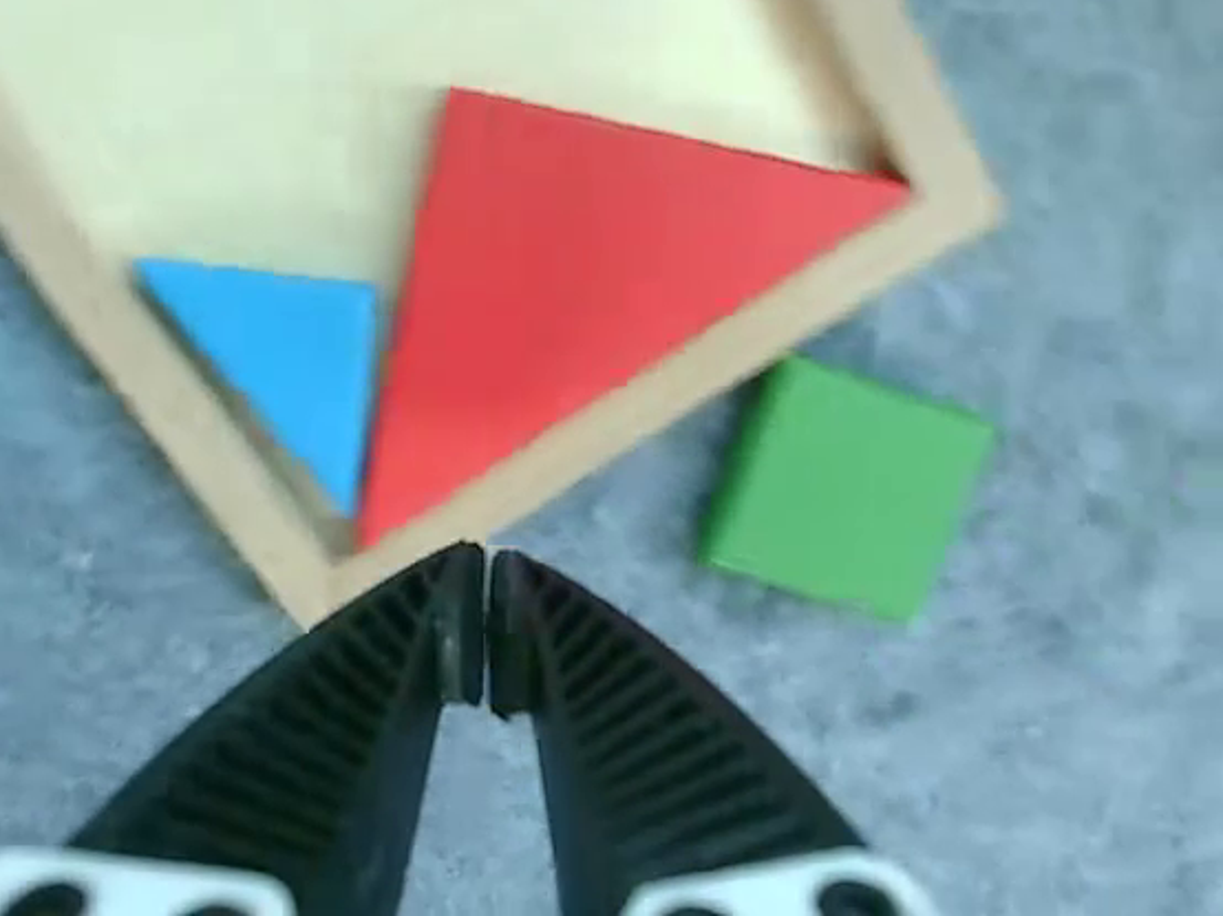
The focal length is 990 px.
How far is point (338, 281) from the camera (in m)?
0.144
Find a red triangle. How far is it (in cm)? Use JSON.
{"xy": [590, 277], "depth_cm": 14.3}
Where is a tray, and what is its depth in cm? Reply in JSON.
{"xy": [369, 34], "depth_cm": 14.2}
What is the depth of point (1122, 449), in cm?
16.3
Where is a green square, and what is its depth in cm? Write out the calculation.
Pixel: (848, 484)
Edge pixels: (724, 450), (955, 526)
Size in pixels = √((955 − 724)² + (526 − 450)²) = 243 px
Actual size ≈ 3.7 cm
Distance from the camera = focal length × actual size ÷ size in pixels = 990 × 3.7 ÷ 243 = 15.1 cm
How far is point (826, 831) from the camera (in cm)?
8.1
